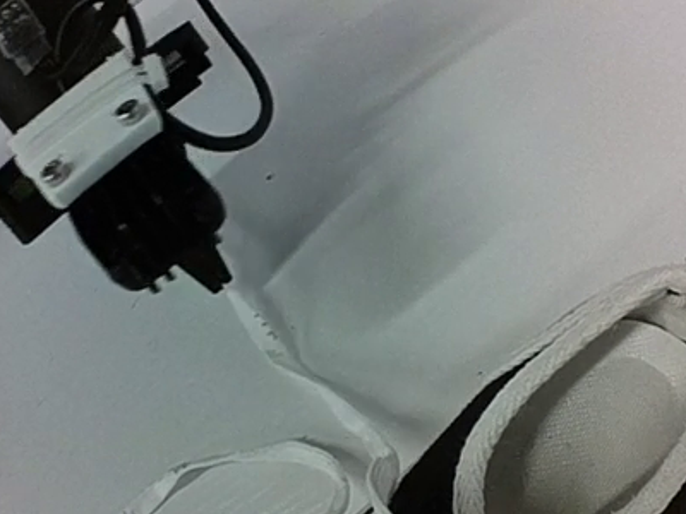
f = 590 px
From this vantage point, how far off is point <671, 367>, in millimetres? 155
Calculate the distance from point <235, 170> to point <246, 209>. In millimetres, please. 33
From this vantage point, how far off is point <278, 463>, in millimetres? 223
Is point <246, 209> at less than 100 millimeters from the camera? no
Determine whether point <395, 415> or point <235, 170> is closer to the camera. point <395, 415>
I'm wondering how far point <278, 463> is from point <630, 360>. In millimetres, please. 137
